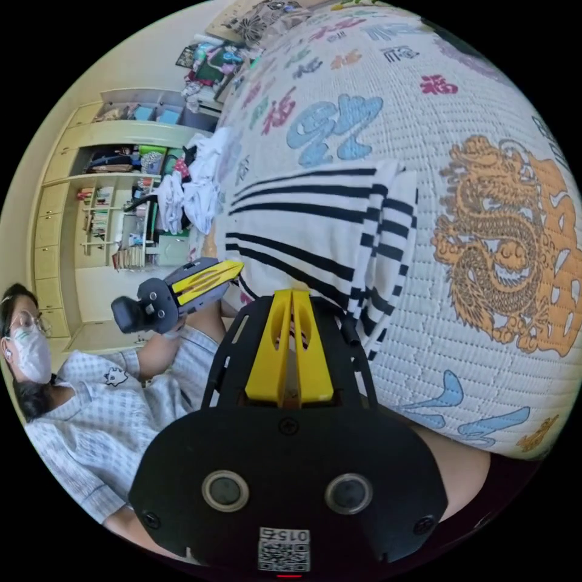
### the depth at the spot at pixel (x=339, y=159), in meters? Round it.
About 0.15 m.

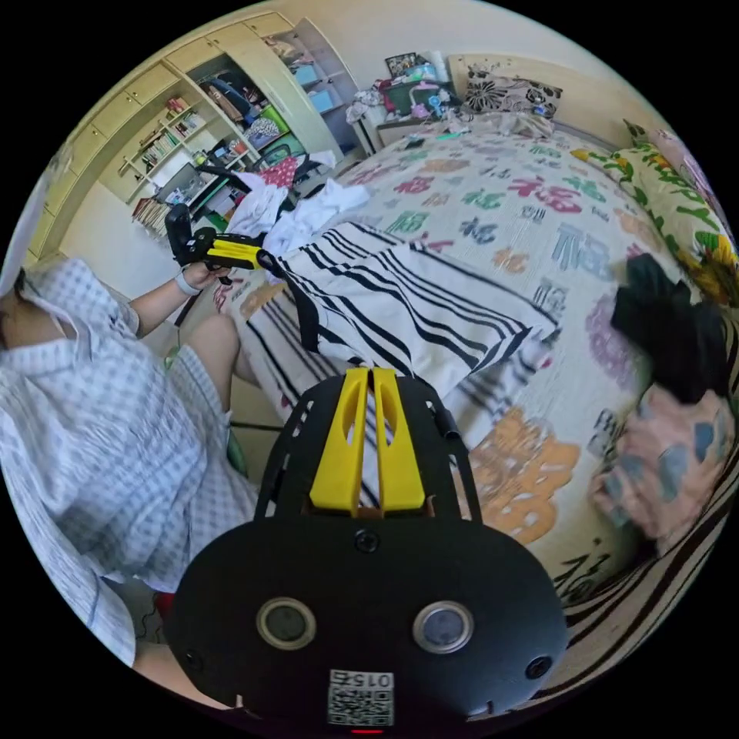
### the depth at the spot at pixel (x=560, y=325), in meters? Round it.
About 0.25 m.

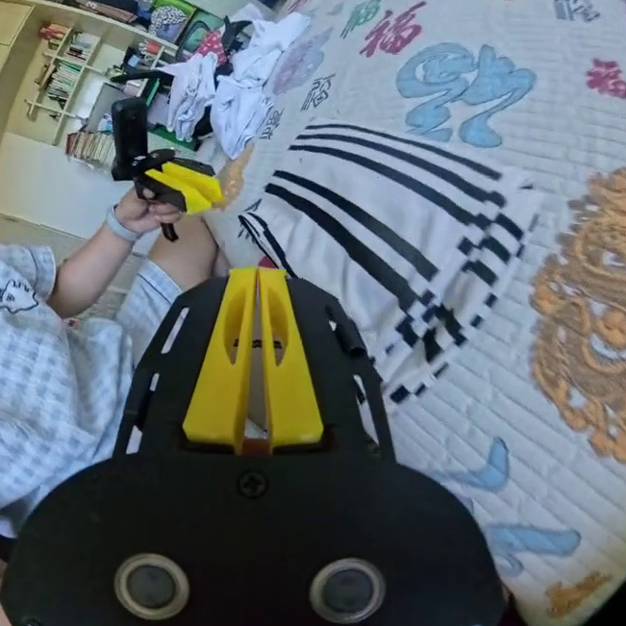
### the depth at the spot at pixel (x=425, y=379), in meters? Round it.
About 0.18 m.

